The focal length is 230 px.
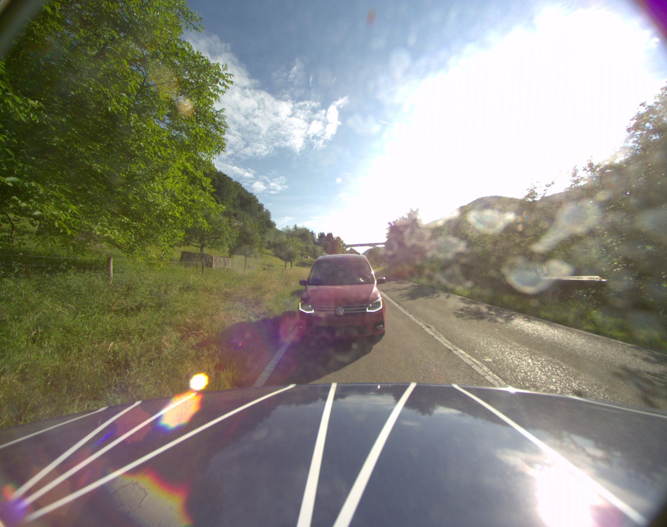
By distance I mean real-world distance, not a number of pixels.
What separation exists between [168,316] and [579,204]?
1267 cm

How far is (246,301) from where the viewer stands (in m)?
8.60

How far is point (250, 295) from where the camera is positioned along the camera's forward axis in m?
9.60

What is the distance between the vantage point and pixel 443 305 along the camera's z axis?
8412 millimetres

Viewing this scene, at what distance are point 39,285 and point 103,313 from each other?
1859 mm

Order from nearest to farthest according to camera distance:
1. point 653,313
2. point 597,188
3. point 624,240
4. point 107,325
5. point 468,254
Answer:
1. point 107,325
2. point 653,313
3. point 624,240
4. point 597,188
5. point 468,254

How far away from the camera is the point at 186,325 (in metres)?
5.25

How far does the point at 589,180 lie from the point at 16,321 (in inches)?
575

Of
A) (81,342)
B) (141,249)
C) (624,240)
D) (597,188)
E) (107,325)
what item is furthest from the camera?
(597,188)

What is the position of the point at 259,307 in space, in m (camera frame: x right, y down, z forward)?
(-2.63, 1.43, 8.20)

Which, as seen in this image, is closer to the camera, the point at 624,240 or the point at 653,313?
the point at 653,313

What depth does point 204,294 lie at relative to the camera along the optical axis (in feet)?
27.4

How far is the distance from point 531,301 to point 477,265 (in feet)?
20.9

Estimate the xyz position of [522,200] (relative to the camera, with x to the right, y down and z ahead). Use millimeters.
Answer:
(12869, -4504, 16069)

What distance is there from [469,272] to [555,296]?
214 inches

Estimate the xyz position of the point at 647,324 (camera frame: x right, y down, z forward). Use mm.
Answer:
(6918, 1295, 5189)

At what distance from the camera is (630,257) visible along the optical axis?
16.9 ft

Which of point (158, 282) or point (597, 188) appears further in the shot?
point (597, 188)

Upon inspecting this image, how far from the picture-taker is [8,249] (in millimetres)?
8302

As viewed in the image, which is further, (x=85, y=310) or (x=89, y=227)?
(x=89, y=227)

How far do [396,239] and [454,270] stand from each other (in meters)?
16.5

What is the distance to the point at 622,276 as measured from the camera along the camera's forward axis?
5967mm

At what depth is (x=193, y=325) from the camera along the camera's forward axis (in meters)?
5.28
